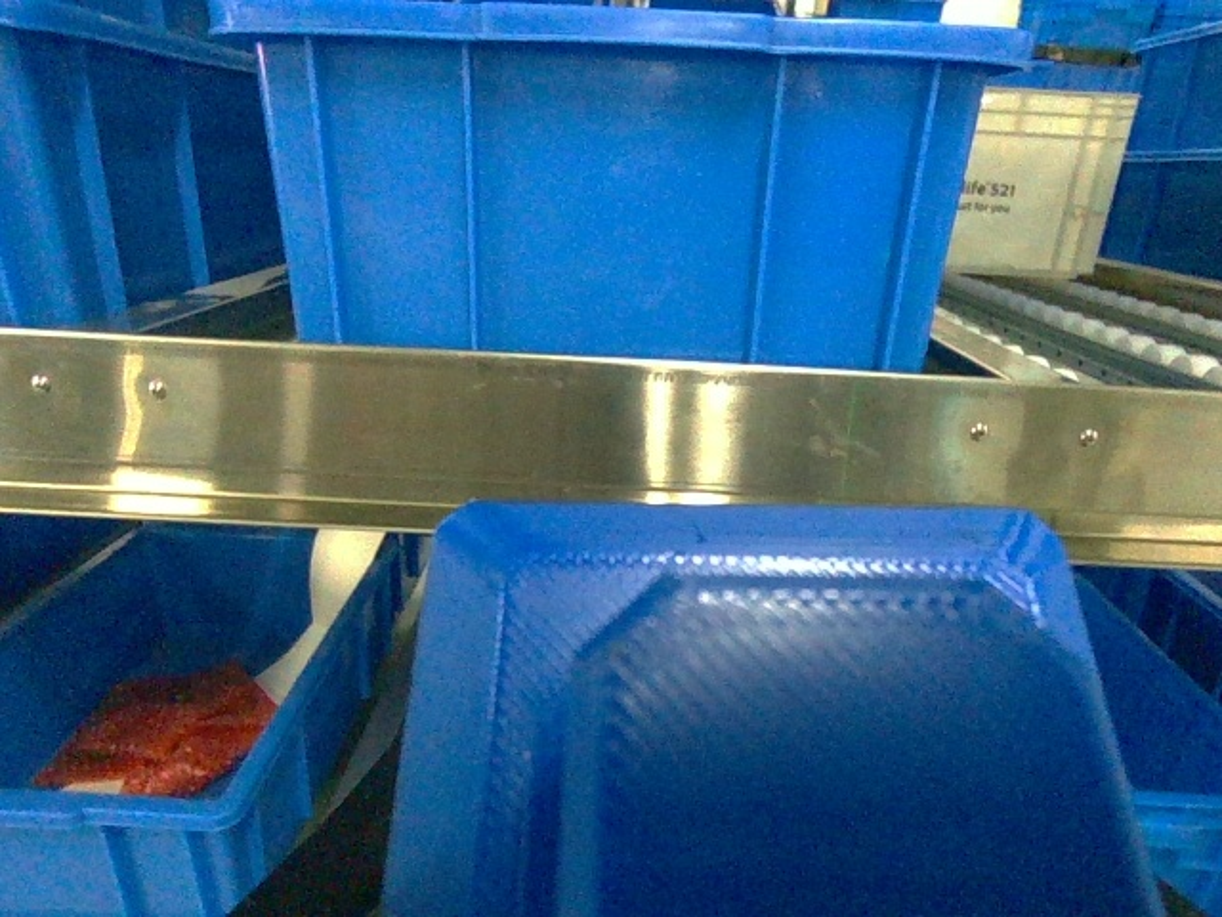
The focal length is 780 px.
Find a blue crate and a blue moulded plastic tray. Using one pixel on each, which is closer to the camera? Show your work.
Blue crate: at (510, 176), depth ≈ 33.7 cm
Blue moulded plastic tray: at (778, 711), depth ≈ 6.5 cm
Comparison: 6.5 < 33.7
Closer to the camera: blue moulded plastic tray
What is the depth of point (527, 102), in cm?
32.5
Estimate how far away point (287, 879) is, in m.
0.071
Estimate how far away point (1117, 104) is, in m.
0.927
